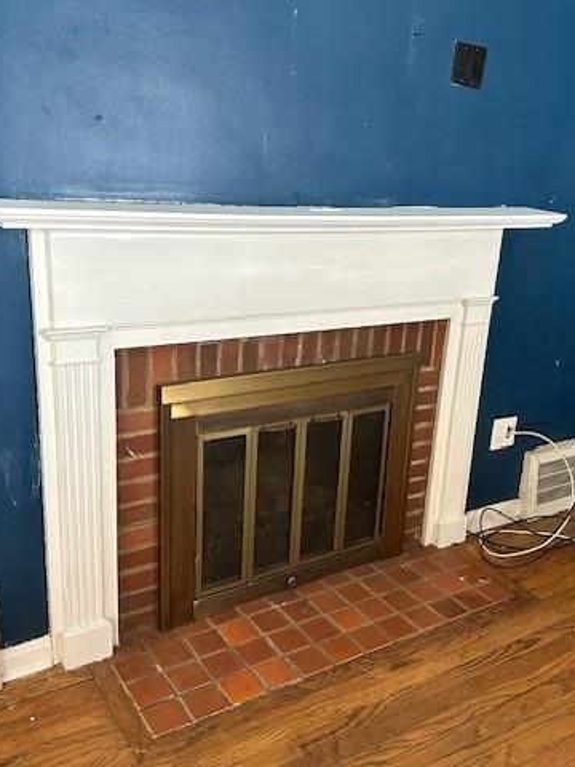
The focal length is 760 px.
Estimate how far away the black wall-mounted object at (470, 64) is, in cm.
213.1
